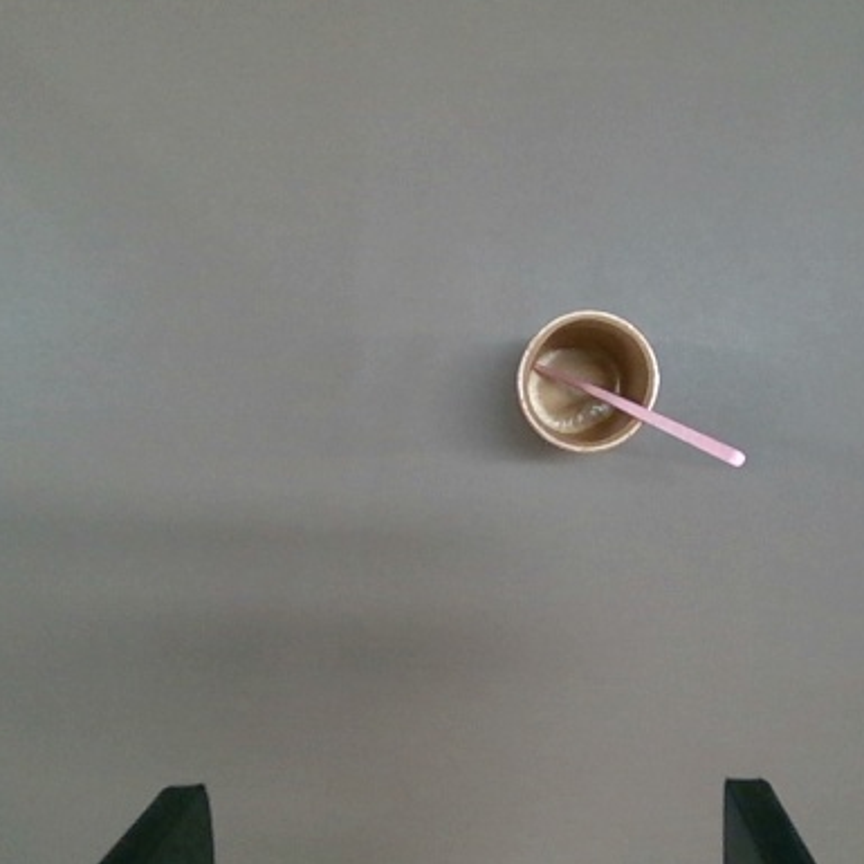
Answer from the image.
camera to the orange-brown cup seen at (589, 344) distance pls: 58 centimeters
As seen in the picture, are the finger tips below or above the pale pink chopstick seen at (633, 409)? below
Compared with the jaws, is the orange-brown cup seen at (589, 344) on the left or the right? right
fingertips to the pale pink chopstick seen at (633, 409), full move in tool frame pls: right by 8 centimeters, up by 6 centimeters, forward by 34 centimeters
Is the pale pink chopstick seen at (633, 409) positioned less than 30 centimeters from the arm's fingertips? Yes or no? no
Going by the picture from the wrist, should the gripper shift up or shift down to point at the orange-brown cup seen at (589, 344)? up
